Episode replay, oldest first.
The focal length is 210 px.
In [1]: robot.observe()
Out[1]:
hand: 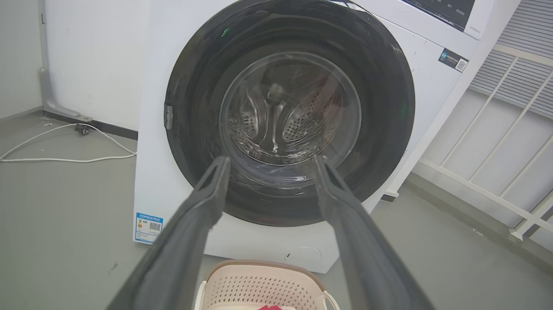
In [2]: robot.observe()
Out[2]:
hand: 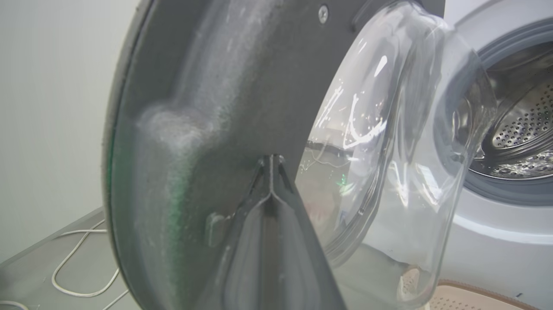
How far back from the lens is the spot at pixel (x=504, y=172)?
16.4 in
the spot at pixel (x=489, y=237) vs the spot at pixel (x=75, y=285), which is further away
the spot at pixel (x=75, y=285)
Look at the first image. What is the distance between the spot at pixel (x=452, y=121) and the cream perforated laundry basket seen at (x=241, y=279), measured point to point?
67.4 in
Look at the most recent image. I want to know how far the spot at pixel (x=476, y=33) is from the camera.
13.3 in
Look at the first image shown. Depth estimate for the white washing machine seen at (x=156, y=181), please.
19.7 in
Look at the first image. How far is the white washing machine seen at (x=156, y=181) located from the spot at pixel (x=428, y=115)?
25.0 in
